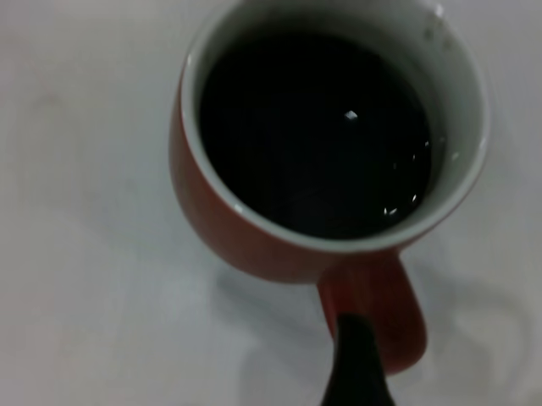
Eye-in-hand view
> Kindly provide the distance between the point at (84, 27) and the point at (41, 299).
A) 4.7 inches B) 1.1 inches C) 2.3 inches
A) 4.7 inches
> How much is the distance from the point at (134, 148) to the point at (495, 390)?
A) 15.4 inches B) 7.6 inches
B) 7.6 inches
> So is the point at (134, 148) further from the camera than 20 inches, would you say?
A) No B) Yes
A) No
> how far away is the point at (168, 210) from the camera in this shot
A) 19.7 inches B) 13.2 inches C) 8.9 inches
C) 8.9 inches
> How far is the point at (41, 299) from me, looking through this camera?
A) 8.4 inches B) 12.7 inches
A) 8.4 inches
